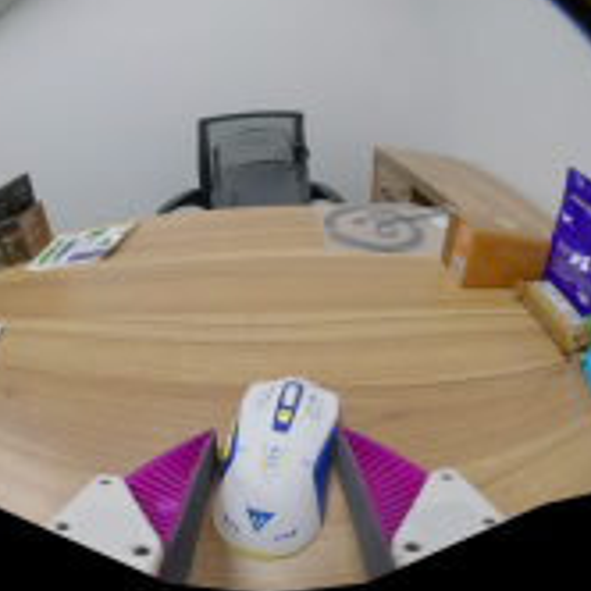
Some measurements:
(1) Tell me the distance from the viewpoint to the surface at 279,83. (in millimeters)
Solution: 1237
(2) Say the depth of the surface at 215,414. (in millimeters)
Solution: 208
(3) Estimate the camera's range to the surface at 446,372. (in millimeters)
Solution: 238
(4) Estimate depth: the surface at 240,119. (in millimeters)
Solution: 1084
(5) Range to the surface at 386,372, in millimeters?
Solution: 241
